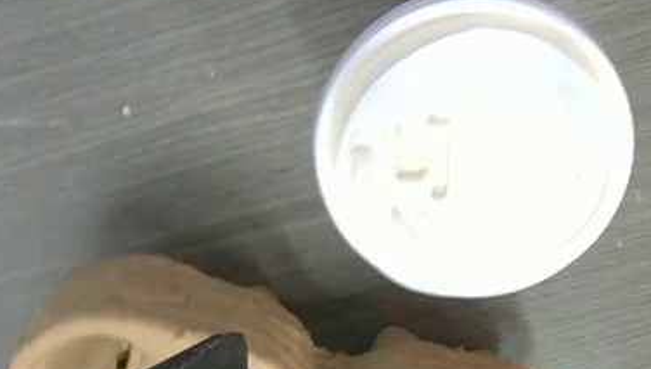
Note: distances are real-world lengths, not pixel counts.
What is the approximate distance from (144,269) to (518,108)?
15.3 cm

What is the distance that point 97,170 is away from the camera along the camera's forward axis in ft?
1.053

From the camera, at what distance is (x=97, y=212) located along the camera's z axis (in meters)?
0.329

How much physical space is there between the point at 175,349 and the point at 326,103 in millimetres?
107

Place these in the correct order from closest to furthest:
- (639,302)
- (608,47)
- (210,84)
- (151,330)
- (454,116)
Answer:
(454,116)
(151,330)
(608,47)
(210,84)
(639,302)

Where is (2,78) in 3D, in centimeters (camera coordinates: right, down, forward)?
(-11.6, -3.8, 30.8)

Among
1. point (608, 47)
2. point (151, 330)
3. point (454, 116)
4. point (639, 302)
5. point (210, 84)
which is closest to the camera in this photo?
point (454, 116)

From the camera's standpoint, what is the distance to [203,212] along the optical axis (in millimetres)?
325

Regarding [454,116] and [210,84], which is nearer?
[454,116]

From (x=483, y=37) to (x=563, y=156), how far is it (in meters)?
0.040

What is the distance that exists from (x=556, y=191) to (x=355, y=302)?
0.510ft

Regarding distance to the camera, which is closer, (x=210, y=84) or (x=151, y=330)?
(x=151, y=330)

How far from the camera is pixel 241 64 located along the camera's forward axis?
0.977 ft

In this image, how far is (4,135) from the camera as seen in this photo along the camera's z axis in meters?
0.318

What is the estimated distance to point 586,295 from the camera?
1.078 feet

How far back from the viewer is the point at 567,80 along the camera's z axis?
0.617 ft

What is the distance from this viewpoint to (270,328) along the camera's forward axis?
10.95 inches

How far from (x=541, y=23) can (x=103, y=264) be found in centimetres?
17.9

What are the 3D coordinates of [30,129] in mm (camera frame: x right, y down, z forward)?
(-110, -20, 316)

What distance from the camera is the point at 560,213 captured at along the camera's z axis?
0.204m

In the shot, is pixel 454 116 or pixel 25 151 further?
pixel 25 151

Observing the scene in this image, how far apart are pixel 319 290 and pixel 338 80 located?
0.512 feet

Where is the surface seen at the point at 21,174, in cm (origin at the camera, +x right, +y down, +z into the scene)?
(-11.7, -0.3, 32.5)
